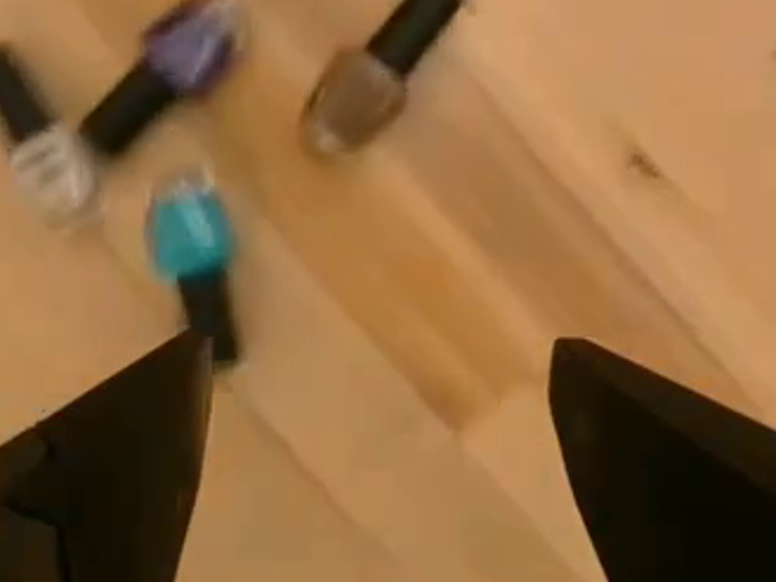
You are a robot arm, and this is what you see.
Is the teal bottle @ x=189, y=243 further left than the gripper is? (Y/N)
Y
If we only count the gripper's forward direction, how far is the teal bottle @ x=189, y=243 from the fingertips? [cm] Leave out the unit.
12.3
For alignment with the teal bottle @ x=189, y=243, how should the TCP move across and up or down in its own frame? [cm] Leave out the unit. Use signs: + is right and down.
[-4.7, 2.9]
